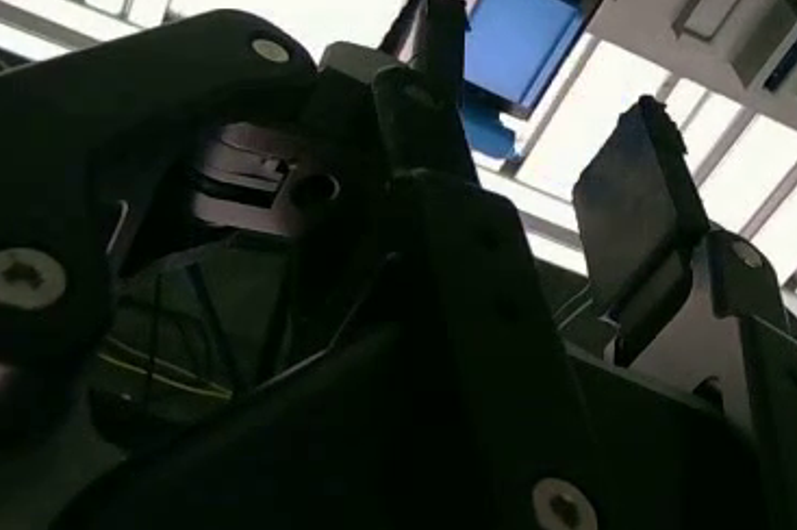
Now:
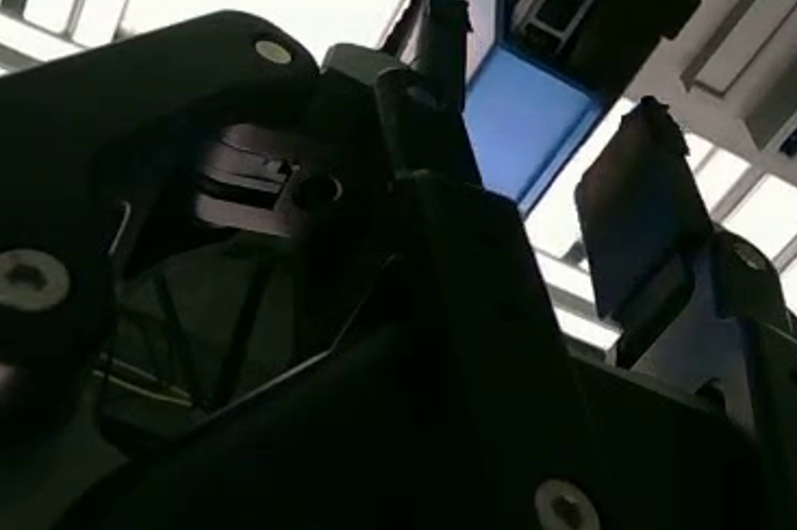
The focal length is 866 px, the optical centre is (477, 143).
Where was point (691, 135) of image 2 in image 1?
[685, 82]
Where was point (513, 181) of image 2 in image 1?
[514, 83]
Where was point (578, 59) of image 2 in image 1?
out of view
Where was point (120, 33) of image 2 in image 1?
[167, 15]
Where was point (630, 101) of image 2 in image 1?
[628, 51]
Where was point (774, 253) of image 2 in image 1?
[769, 189]
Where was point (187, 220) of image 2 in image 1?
on the gripper
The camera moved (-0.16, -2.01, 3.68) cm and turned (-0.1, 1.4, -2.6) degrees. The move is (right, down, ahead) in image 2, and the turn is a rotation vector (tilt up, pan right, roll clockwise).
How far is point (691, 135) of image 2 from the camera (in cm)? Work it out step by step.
Same point in image 1: (685, 82)
Lens distortion: small
Without the rotation = (685, 82) rotated by (0.1, -1.4, 2.6) degrees = (665, 90)
Disparity in y = 90 - 135 = -45 px
Pixels from centre = 90 - 143 = -53 px
Depth = (focal length × move down - pixels from centre × move ahead) / disparity = (866 × (-2.01) - (-53) × 3.68) / (-45) = (-1740.66 - (-195.04)) / (-45) = -1545.62 / (-45) = 34.3 cm
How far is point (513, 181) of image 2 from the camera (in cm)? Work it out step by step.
Same point in image 1: (514, 83)
Lens distortion: small
Without the rotation = (514, 83) rotated by (0.1, -1.4, 2.6) degrees = (496, 83)
Disparity in y = 83 - 181 = -98 px
Pixels from centre = 83 - 143 = -60 px
Depth = (focal length × move down - pixels from centre × move ahead) / disparity = (866 × (-2.01) - (-60) × 3.68) / (-98) = (-1740.66 - (-220.8)) / (-98) = -1519.86 / (-98) = 15.5 cm
